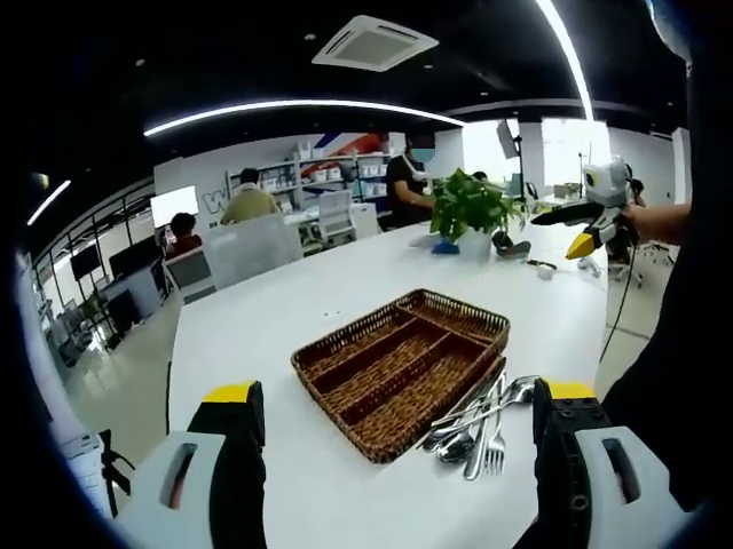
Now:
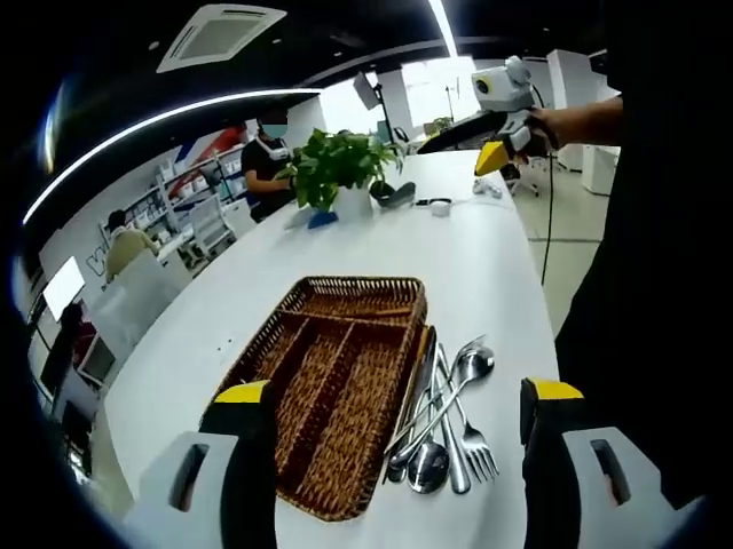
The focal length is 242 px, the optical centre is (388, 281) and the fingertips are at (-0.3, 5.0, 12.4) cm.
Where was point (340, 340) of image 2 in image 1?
[433, 342]
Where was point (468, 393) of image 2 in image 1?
[511, 411]
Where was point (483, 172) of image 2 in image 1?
[574, 256]
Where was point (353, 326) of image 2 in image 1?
[448, 334]
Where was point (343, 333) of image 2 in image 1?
[437, 338]
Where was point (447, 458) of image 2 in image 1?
[472, 447]
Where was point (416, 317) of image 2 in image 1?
[495, 345]
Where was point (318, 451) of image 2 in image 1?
[381, 408]
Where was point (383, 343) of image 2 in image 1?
[464, 355]
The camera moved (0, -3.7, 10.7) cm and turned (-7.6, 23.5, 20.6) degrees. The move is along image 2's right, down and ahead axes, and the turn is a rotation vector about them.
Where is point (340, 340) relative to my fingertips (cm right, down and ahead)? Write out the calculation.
Same point in image 1: (433, 342)
Lens distortion: small
Corrected for the turn = (433, 342) rotated by (7.6, -23.5, -20.6) degrees = (347, 307)
Parallax in y = 307 − 340 = -33 px
Pixels from centre = 307 − 281 = 26 px
Depth = (focal length × move down − pixels from centre × move ahead) ÷ parallax = (242 × (-3.7) − 26 × 10.7) ÷ (-33) = (-895.4 − 278.2) ÷ (-33) = -1173.6 ÷ (-33) = 35.6 cm
Right of the camera ≈ -7.3 cm
Down from the camera ≈ 9.0 cm
From the fingertips = (right, down, depth) − fingertips = (-7.3, 9.0, 35.6) − (-0.3, 5.0, 12.4) = (-7.0, 4.0, 23.2) cm
Between the fingers? no
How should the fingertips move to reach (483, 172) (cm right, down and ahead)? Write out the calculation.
Same point in image 1: (574, 256)
Lens distortion: too large to triangulate
Estimated depth ≈ 20.9 cm
Right of the camera ≈ 9.4 cm
Down from the camera ≈ -10.9 cm
From the fingertips = (right, down, depth) − fingertips = (9.4, -10.9, 20.9) − (-0.3, 5.0, 12.4) = (9.7, -15.9, 8.5) cm
Between the fingers? no
